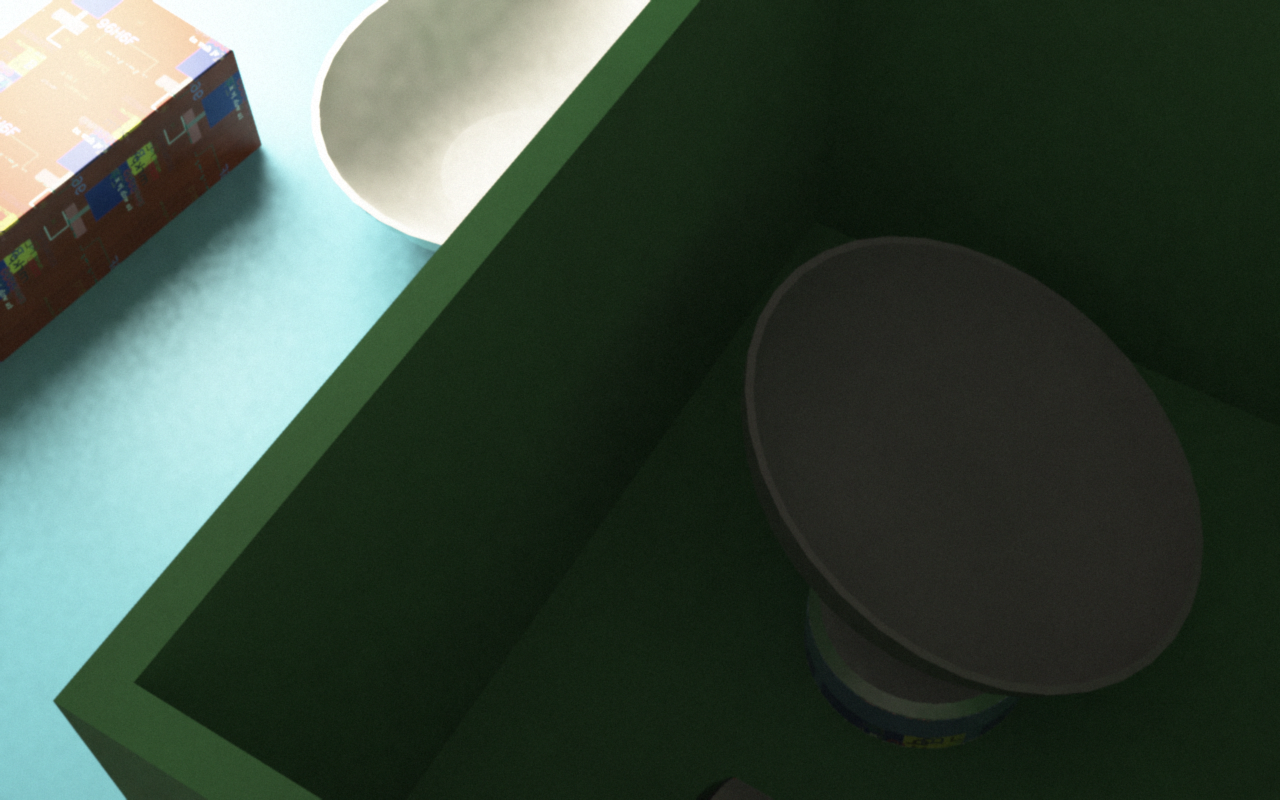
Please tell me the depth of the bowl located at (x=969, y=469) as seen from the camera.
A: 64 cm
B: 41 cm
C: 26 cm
A
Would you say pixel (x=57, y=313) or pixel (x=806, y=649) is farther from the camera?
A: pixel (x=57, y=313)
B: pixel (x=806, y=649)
A
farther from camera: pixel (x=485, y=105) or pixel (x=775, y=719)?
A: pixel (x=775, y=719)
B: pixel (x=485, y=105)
B
